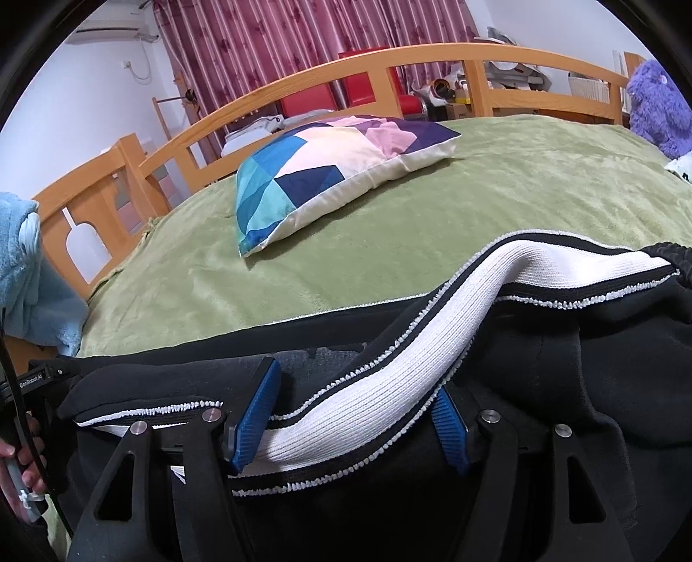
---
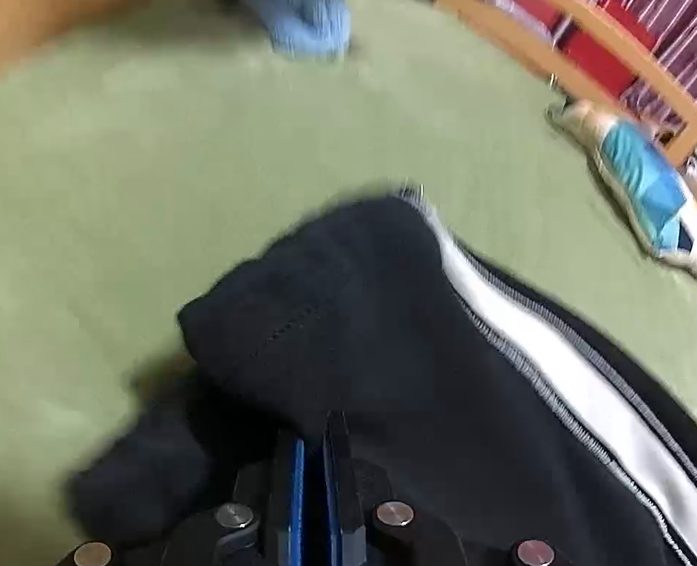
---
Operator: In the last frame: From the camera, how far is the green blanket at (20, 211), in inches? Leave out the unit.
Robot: 6.0
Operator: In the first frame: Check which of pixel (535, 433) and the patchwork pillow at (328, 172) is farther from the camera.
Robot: patchwork pillow at (328, 172)
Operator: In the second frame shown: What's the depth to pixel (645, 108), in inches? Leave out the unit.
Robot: 76.1
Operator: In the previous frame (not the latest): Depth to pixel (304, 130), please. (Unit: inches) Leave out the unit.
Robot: 14.0
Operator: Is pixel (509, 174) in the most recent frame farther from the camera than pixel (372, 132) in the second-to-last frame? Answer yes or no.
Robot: yes
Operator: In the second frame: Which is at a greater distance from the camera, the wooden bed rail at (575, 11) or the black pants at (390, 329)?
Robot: wooden bed rail
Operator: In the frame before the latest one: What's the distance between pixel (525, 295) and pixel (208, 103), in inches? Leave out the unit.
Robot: 96.7
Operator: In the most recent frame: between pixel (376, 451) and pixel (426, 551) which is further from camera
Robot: pixel (376, 451)
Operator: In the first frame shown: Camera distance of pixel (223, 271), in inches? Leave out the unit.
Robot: 12.4
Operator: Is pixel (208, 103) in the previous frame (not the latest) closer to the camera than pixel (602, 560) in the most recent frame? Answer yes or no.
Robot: no
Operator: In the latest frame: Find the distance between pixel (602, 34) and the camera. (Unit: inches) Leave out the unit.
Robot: 30.8
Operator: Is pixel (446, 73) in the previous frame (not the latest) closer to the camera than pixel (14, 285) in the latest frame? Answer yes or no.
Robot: no
